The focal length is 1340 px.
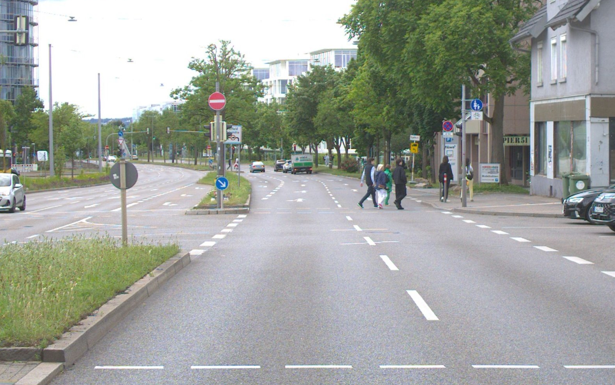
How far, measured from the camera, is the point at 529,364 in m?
10.4

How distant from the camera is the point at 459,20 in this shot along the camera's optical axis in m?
58.8

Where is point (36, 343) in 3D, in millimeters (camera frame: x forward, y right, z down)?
(10010, -2013, 1117)

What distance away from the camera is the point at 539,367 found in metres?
10.3

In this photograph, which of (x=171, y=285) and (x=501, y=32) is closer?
(x=171, y=285)

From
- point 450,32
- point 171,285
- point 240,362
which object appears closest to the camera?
point 240,362

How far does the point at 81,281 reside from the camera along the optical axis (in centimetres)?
1413

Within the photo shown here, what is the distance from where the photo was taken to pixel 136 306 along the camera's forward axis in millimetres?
13235

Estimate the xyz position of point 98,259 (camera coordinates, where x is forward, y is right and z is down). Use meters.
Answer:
(16.89, -2.62, 0.84)

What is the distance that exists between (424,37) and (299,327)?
159ft

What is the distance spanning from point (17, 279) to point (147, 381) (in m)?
3.74

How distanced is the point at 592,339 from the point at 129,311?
4.32 meters

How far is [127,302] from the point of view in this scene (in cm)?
1329

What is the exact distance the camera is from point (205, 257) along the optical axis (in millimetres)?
21408

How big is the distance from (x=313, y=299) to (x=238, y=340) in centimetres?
345

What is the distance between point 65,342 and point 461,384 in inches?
121

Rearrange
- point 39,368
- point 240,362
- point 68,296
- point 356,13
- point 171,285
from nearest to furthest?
1. point 39,368
2. point 240,362
3. point 68,296
4. point 171,285
5. point 356,13

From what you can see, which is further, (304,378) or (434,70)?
(434,70)

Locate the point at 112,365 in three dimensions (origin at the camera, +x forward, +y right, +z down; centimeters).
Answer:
(1018, -148, 130)

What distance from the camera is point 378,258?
847 inches

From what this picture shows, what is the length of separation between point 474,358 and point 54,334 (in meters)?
3.31

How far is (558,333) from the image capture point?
1234 centimetres

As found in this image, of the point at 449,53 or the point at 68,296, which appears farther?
the point at 449,53
